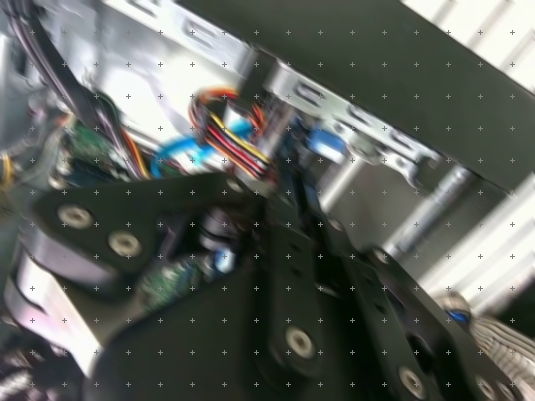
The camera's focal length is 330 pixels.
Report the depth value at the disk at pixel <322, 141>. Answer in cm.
15.0 centimetres
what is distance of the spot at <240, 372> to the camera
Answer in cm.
6.0 centimetres
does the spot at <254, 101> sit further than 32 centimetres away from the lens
no
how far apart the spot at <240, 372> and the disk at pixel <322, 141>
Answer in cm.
11.1 centimetres
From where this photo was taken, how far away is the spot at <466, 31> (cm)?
27.7 centimetres
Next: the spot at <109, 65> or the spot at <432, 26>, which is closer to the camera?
the spot at <432, 26>
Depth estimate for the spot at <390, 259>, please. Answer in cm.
12.0 centimetres
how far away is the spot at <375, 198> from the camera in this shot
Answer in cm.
23.9 centimetres
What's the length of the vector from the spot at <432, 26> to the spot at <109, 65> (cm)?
26.5 centimetres
